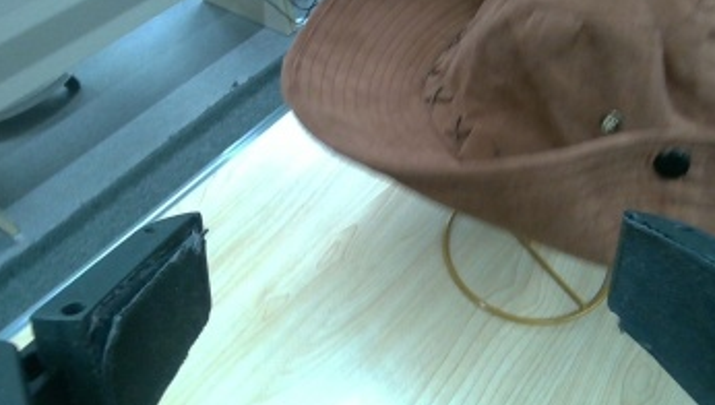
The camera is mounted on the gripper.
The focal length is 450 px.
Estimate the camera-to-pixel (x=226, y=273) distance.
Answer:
Approx. 17.9 inches
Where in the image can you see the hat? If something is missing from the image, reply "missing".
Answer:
(x=561, y=81)
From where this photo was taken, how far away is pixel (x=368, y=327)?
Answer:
Approx. 15.8 inches
